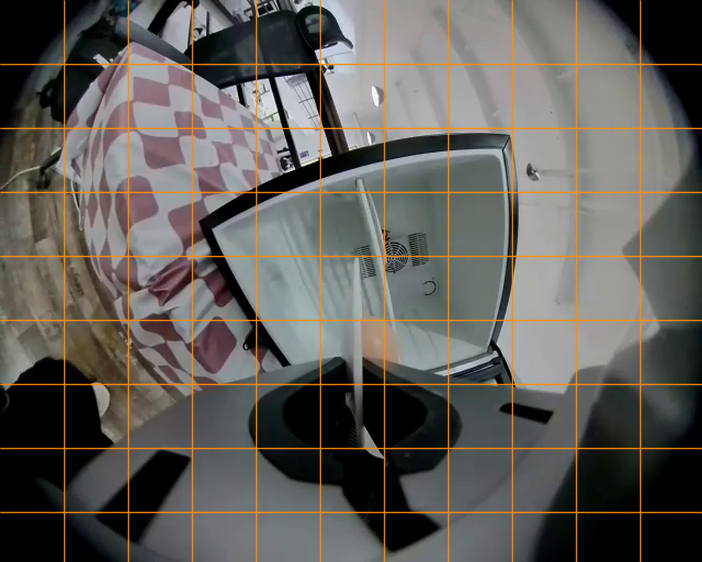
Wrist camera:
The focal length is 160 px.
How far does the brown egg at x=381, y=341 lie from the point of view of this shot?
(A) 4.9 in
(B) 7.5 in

A

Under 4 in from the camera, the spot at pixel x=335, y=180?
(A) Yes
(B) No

B

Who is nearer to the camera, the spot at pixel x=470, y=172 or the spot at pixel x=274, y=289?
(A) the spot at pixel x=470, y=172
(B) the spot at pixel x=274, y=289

A

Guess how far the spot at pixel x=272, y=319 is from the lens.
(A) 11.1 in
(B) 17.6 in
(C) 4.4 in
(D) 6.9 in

A

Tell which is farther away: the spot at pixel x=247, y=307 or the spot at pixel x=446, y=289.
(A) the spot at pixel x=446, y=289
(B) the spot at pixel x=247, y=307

A

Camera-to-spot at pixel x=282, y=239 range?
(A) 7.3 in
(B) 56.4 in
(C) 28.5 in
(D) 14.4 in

D

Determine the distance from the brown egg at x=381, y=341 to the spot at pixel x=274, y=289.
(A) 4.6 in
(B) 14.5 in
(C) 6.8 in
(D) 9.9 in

D

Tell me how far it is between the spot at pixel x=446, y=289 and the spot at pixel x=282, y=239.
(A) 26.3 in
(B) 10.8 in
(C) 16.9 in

C

